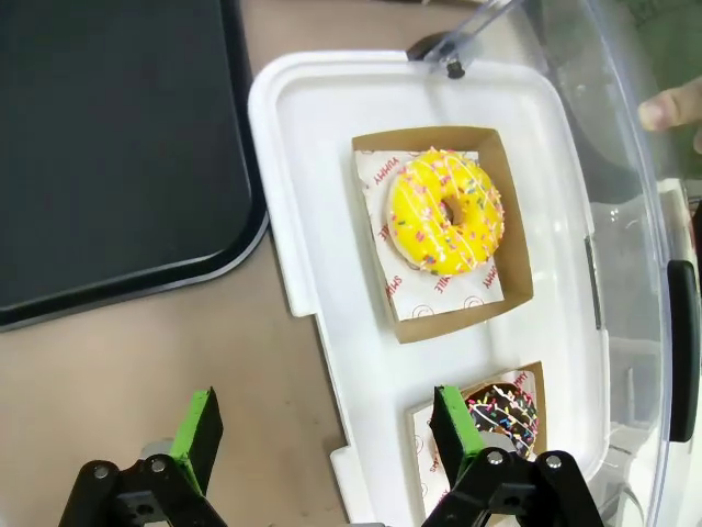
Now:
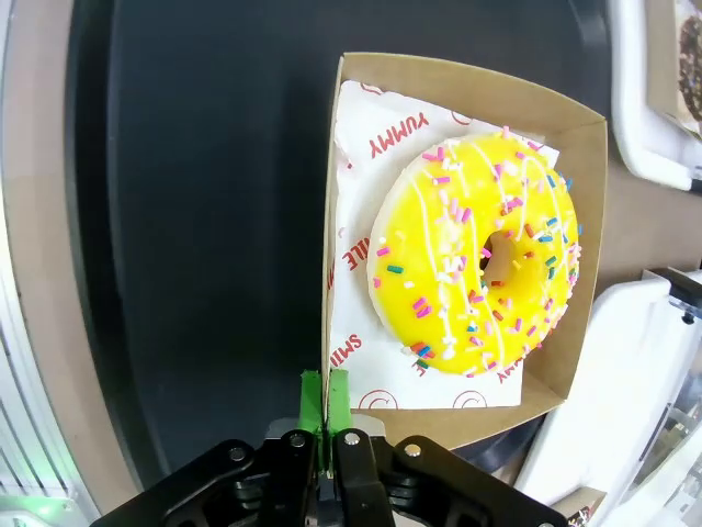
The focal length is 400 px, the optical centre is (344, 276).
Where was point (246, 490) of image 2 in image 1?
on the gripper
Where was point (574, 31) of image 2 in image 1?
out of view
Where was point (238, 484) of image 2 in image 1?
on the gripper
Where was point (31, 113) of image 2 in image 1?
out of view
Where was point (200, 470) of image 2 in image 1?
on the gripper
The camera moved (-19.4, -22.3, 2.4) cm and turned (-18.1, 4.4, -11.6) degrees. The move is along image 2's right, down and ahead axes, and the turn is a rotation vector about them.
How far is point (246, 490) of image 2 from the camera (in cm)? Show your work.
In image 1: it moves with the camera, so can't triangulate
Estimated depth: about 8.7 cm
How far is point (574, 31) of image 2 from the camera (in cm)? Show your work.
In image 1: out of view, so can't triangulate
Estimated depth: about 14.2 cm
